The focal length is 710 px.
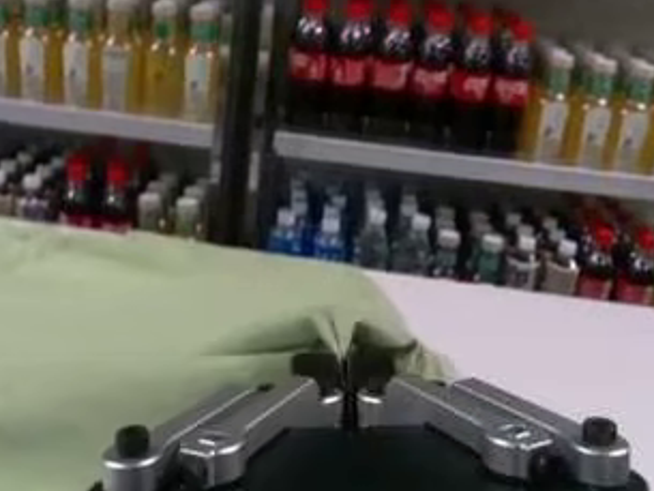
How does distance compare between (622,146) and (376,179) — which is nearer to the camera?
(622,146)

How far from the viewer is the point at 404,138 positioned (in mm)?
1275

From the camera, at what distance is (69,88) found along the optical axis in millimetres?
1260

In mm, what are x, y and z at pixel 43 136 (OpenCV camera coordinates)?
(-606, -235, 1508)

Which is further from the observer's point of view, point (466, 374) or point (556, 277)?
point (556, 277)

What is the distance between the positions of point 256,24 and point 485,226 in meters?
0.58

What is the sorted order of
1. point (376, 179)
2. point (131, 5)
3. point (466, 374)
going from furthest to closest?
1. point (376, 179)
2. point (131, 5)
3. point (466, 374)

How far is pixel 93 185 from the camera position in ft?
4.36

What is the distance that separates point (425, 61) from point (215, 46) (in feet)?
1.23

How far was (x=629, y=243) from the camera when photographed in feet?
4.32

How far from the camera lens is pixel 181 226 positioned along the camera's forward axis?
1.32 metres

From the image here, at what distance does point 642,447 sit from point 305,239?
980 mm

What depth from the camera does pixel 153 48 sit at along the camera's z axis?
4.089 feet

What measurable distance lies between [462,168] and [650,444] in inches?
35.08

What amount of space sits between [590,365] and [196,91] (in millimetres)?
955

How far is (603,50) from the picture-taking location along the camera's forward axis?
1.38 m

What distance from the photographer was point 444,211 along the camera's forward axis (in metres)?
1.42

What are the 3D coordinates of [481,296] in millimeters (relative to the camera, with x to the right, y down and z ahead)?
(115, 38, 532)

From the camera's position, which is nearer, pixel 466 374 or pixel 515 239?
pixel 466 374

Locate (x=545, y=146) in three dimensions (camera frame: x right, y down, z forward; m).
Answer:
(0.390, -0.176, 1.260)

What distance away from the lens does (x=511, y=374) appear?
435 mm

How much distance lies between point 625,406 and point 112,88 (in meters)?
1.07

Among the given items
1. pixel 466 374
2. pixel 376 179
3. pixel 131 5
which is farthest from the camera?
pixel 376 179
